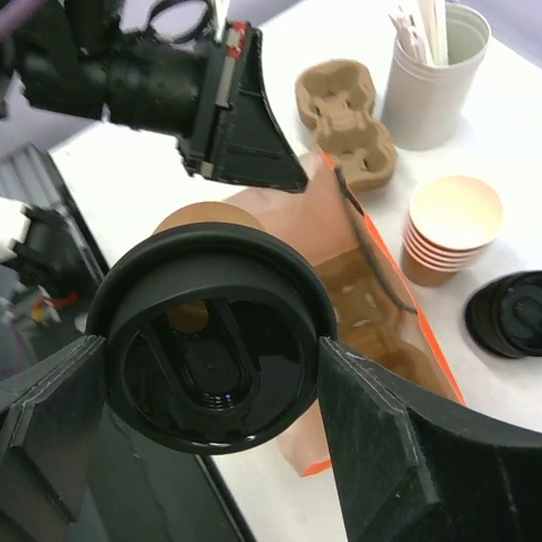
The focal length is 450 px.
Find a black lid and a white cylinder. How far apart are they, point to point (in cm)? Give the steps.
Black lid: at (538, 304), depth ≈ 46.6 cm
White cylinder: at (425, 96), depth ≈ 55.0 cm
Offset across the image ≈ 26.5 cm
Depth offset = 55.0 − 46.6 = 8.4 cm
Distance = √(offset across the image² + depth offset²) = √(26.5² + 8.4²) = 27.8 cm
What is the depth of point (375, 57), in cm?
72.1
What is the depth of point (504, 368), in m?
0.503
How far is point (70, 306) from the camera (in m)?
0.638
